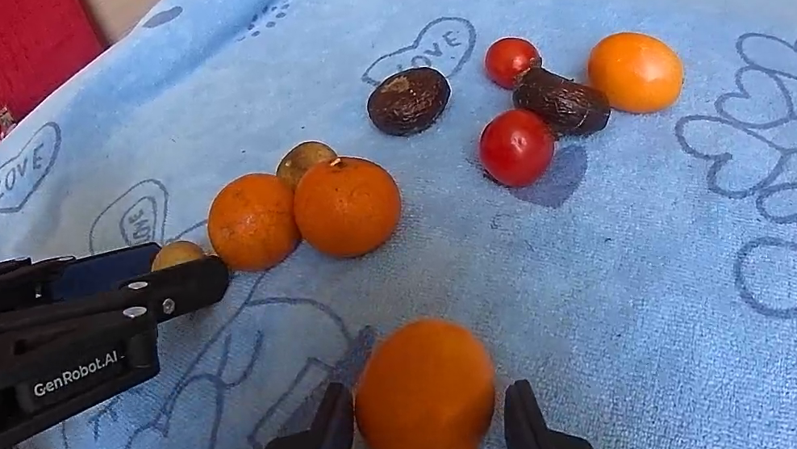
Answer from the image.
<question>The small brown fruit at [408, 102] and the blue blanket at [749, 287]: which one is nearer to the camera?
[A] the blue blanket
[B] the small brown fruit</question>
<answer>[A]</answer>
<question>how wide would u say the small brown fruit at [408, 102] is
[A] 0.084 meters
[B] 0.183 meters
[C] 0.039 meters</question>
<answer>[C]</answer>
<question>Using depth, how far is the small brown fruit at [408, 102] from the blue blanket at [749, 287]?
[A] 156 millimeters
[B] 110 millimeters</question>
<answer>[A]</answer>
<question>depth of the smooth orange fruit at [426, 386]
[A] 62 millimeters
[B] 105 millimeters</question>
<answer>[B]</answer>
